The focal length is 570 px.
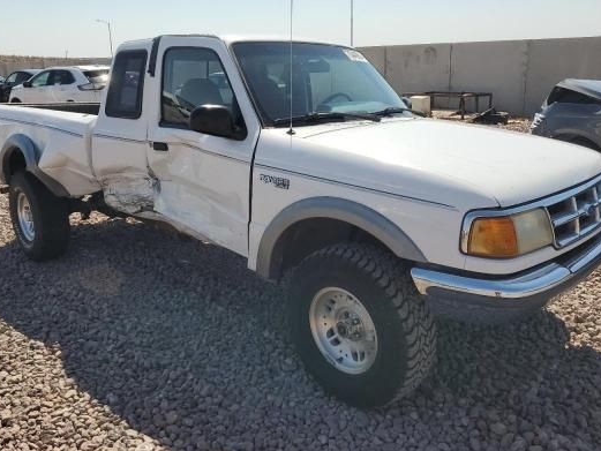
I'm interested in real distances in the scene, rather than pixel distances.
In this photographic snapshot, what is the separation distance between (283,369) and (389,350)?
96 cm

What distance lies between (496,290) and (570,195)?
0.75 m

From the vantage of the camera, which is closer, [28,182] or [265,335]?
[265,335]

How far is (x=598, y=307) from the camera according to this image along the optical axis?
4.44 meters

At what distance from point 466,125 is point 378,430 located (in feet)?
7.26

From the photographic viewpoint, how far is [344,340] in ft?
10.8

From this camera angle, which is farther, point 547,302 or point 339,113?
point 339,113

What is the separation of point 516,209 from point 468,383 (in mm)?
1281

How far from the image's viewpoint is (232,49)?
3.78m

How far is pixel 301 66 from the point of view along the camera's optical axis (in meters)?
4.01

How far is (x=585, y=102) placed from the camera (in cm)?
756

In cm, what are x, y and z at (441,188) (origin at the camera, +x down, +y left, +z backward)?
(-17, -66, -271)

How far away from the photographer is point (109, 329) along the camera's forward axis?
13.8 feet

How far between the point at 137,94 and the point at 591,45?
15569mm

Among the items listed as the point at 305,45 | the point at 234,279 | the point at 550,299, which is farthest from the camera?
the point at 234,279

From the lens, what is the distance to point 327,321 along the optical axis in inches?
131

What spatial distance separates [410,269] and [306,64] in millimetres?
1839

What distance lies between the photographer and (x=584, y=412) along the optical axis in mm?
3190

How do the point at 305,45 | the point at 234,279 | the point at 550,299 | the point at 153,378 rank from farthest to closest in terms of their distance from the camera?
the point at 234,279 > the point at 305,45 > the point at 153,378 > the point at 550,299

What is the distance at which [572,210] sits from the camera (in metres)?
3.03

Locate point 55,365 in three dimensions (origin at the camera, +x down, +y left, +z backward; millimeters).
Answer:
(921, 1615, -3751)

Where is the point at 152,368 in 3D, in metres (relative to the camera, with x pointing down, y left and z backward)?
(0.93, 0.96, -3.70)
